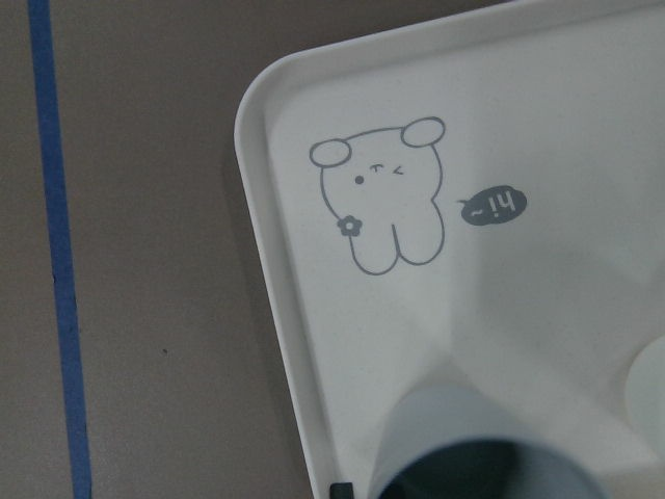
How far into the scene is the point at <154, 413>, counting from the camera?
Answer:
23.0 cm.
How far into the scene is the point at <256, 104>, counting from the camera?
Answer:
21.0 cm.
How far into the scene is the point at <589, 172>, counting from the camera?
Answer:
21.1 cm.
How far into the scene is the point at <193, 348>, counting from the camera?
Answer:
22.7 cm.
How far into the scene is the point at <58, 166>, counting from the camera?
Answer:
22.3 cm.
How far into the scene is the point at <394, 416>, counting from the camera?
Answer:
22.3 cm.
